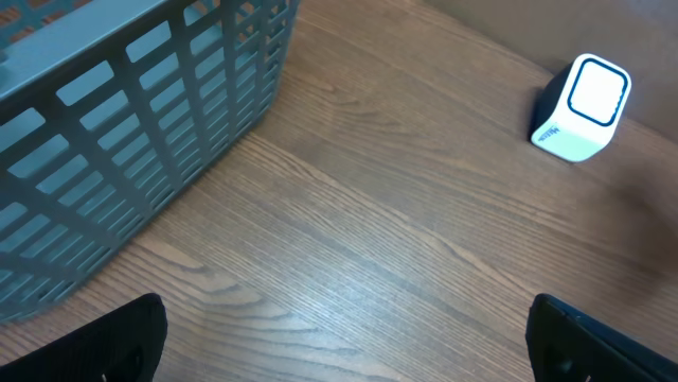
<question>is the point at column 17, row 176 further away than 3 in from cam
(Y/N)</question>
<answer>Y.</answer>
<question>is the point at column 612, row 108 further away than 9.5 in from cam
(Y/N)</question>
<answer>Y.</answer>
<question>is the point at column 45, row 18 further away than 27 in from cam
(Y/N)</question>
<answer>N.</answer>
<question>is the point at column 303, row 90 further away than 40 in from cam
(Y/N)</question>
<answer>N.</answer>
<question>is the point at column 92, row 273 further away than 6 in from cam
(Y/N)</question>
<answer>Y.</answer>
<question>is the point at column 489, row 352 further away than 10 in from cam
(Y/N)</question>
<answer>Y.</answer>
